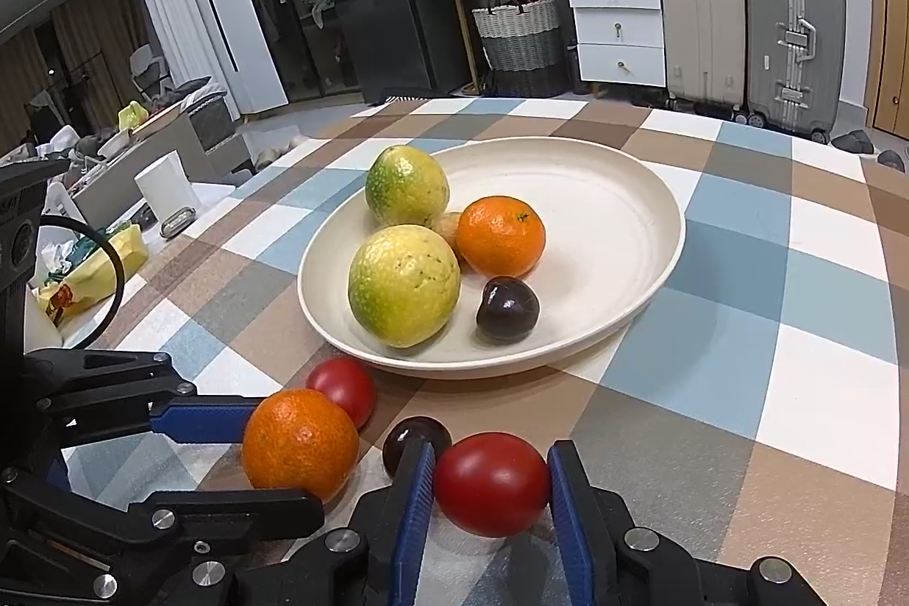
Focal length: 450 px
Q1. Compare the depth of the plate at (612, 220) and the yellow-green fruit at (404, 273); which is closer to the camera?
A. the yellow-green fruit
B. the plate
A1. A

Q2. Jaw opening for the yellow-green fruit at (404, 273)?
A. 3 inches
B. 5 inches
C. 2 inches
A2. C

